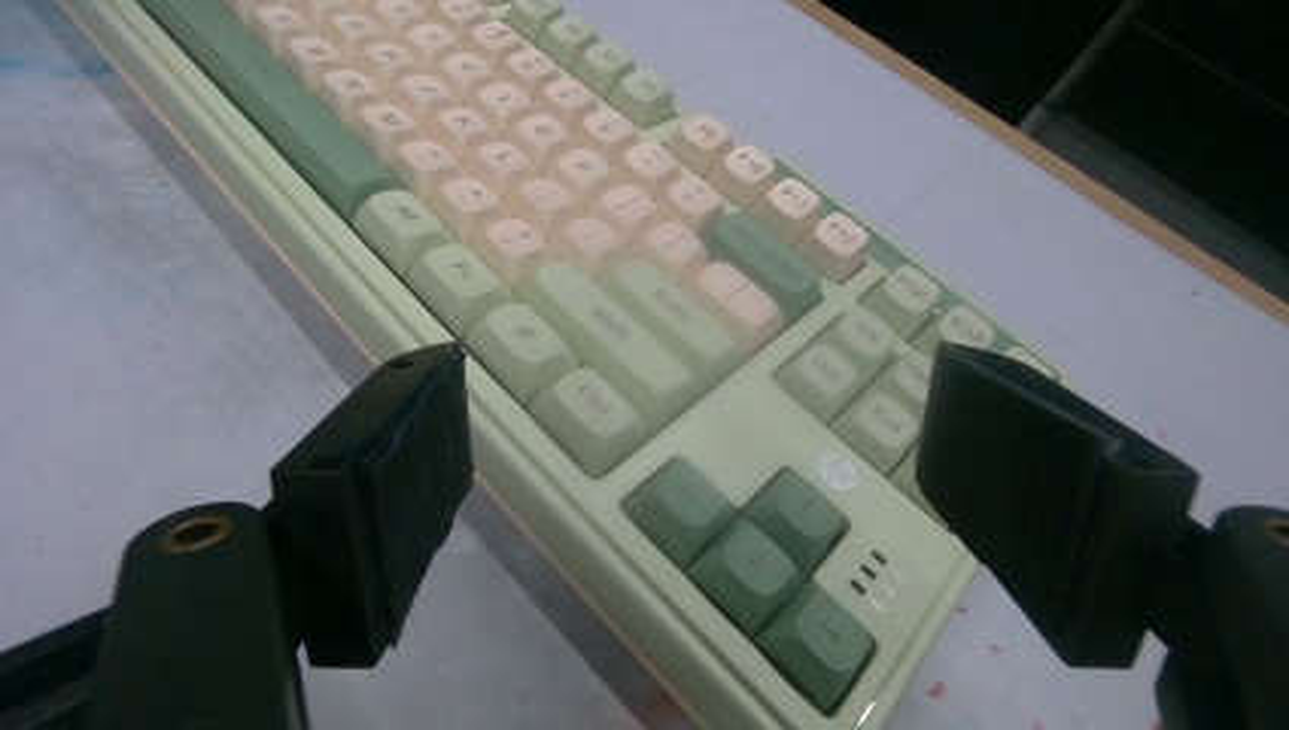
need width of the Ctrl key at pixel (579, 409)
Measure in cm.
Roughly 2.2 centimeters.
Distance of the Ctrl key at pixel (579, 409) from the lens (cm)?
Roughly 14.5 centimeters.
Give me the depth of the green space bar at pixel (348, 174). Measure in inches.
Roughly 6.7 inches.
